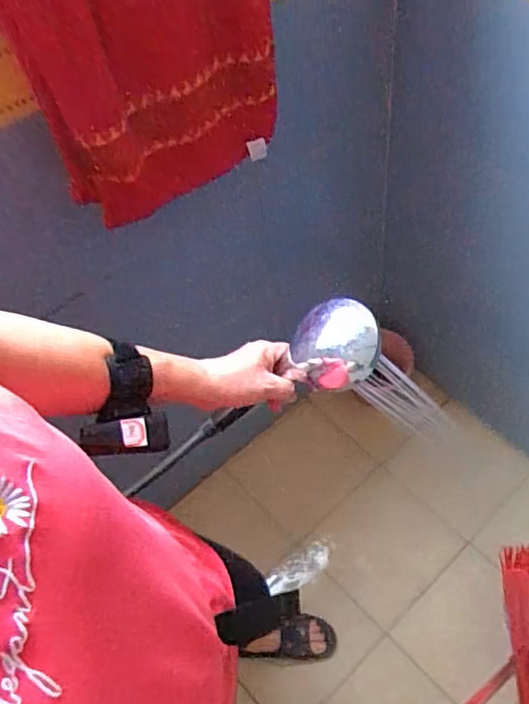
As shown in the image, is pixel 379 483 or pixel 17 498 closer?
pixel 17 498

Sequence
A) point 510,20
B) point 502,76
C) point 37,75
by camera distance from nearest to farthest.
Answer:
point 37,75, point 510,20, point 502,76

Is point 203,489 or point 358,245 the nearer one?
point 358,245

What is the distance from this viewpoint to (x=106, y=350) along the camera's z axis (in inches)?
19.23

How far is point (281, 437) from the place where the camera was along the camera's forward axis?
1474mm

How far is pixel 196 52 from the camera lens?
65.2 cm

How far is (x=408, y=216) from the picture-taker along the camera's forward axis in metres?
1.182

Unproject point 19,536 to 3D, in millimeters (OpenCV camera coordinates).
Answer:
(-94, 76, 231)

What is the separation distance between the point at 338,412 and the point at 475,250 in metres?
0.552

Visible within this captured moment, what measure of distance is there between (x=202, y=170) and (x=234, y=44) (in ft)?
0.499

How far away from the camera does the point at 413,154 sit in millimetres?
1075

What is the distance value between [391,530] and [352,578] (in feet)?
0.508

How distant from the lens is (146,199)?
0.739m

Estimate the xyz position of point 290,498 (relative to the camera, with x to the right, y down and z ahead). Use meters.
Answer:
(0.076, 0.392, 1.408)

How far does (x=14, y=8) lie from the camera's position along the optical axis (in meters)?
0.581

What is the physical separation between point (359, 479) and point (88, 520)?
3.960 feet

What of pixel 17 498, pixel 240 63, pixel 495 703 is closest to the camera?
pixel 17 498

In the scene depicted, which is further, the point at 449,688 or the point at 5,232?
the point at 449,688

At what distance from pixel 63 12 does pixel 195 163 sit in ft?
0.680

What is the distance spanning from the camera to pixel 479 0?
0.803 metres

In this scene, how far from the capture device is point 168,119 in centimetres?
68.9

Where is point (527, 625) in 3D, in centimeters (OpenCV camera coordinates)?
(50.9, 53.2, 93.0)

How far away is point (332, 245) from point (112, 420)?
0.897 metres
